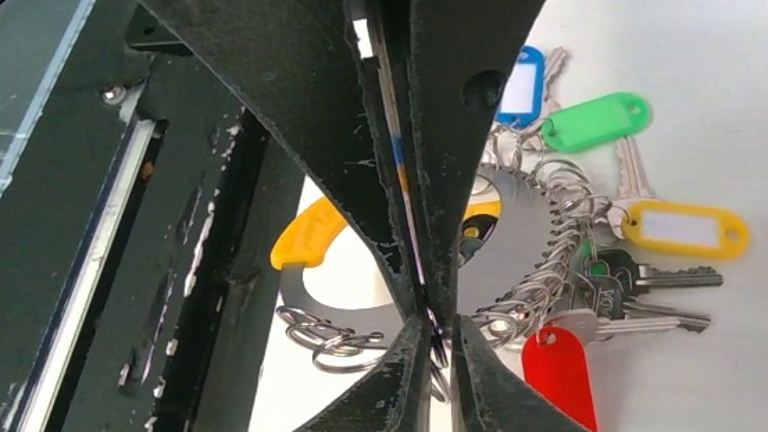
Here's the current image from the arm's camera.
Operator: Someone behind the camera has a finger on the yellow tag seen at (685, 229). Should I tell them to slide it right or left to reach the red tag seen at (553, 352)?
a. right b. left
Robot: b. left
Operator: Facing the lens head-on, would the red tag seen at (553, 352) be off to your left or right?
a. left b. right
Robot: a. left
Operator: Suppose wrapping paper unrolled sideways across the frame reached the blue tag seen at (521, 102) first and the yellow tag seen at (685, 229) second. Which edge, right or left, did it start at?
a. left b. right
Robot: a. left
Operator: Would turning the camera left swing it toward or away from the blue tag seen at (521, 102)?
a. toward b. away from
Robot: b. away from
